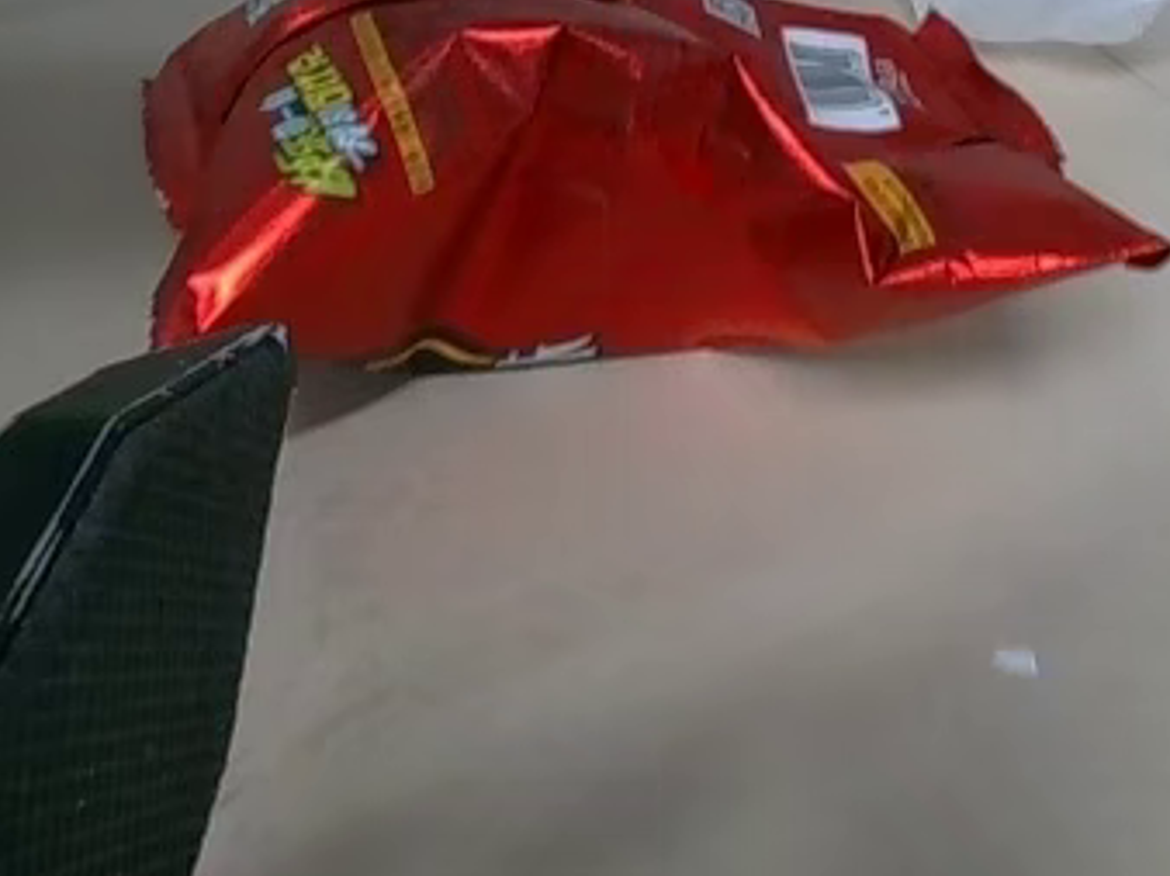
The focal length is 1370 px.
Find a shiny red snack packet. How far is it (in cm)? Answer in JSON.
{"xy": [475, 161], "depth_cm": 23.2}
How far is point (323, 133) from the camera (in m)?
0.220
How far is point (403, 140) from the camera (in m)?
0.224
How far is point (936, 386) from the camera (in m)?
0.271
